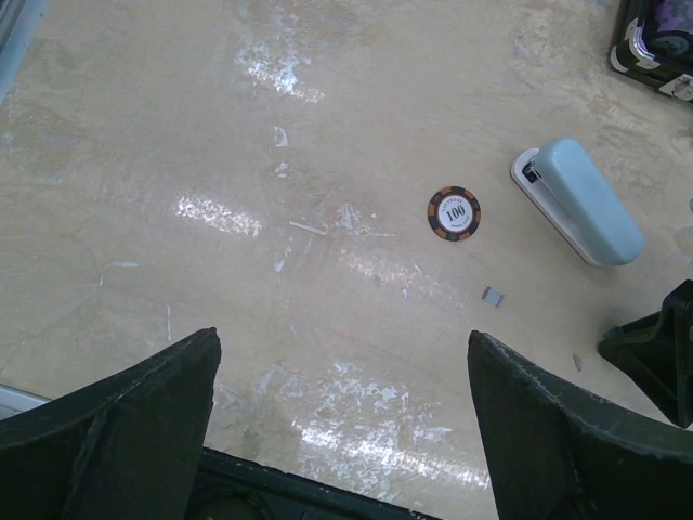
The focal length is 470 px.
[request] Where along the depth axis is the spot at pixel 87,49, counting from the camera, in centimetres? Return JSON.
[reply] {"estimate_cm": 30.8}
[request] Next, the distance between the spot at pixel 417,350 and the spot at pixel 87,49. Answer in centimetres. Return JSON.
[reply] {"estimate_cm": 29.7}
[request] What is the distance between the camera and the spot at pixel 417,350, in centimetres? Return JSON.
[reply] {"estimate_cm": 33.0}
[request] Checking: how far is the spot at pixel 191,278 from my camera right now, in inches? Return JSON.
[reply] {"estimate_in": 12.3}
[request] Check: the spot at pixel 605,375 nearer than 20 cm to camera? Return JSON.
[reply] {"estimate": false}
